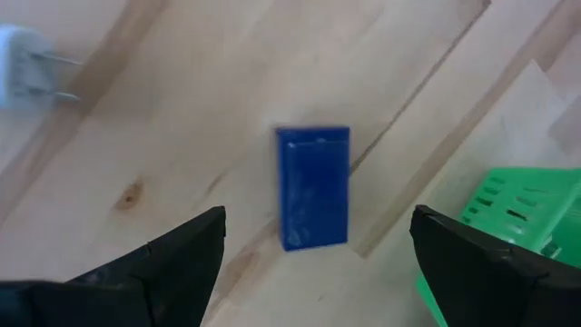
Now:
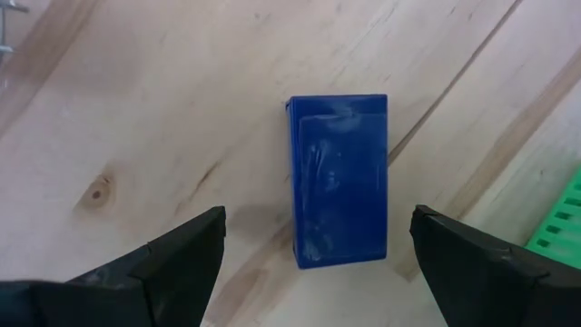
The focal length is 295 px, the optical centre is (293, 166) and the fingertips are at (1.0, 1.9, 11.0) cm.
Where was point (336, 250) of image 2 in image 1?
[311, 237]
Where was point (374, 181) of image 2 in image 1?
[340, 188]
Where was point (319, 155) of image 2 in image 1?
[300, 170]
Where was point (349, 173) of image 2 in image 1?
[322, 182]
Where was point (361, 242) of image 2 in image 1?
[329, 231]
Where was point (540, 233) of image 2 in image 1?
[464, 213]
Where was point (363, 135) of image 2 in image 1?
[332, 156]
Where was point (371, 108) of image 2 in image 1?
[338, 137]
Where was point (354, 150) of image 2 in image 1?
[326, 166]
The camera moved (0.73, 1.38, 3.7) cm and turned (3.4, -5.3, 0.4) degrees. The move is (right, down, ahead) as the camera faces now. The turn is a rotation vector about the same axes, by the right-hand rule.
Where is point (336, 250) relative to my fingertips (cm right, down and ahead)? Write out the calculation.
Same point in image 1: (311, 237)
Lens distortion: small
With the camera's turn undone = (311, 237) rotated by (-3.4, 5.3, -0.4) degrees = (340, 256)
Disparity in y = 256 - 250 = 6 px, too small to triangulate
Depth ≈ 10.6 cm
Right of the camera = (x - centre x) * depth / focal length = (336 - 293) * 10.6 / 295 = 1.5 cm
Down from the camera = (y - centre y) * depth / focal length = (250 - 166) * 10.6 / 295 = 3.0 cm
Offset = (right, down, depth) - fingertips = (1.5, 3.0, 10.6) - (1.0, 1.9, 11.0) = (0.5, 1.1, -0.4) cm
Between the fingers? yes
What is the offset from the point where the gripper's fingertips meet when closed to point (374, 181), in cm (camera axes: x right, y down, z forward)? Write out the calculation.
Same point in image 1: (340, 188)
Lens distortion: small
With the camera's turn undone = (340, 188) rotated by (-3.4, 5.3, -0.4) degrees = (369, 206)
Disparity in y = 206 - 181 = 25 px
Pixels from centre = 206 - 166 = 40 px
Depth = (focal length * move down - pixels from centre * move ahead) / disparity = (295 * 1.38 - 40 * 3.7) / 25 = (407.1 - 148) / 25 = 259.1 / 25 = 10.4 cm
Right of the camera = (x - centre x) * depth / focal length = (374 - 293) * 10.4 / 295 = 2.9 cm
Down from the camera = (y - centre y) * depth / focal length = (181 - 166) * 10.4 / 295 = 0.5 cm
Offset = (right, down, depth) - fingertips = (2.9, 0.5, 10.4) - (1.0, 1.9, 11.0) = (1.9, -1.4, -0.6) cm
Between the fingers? maybe
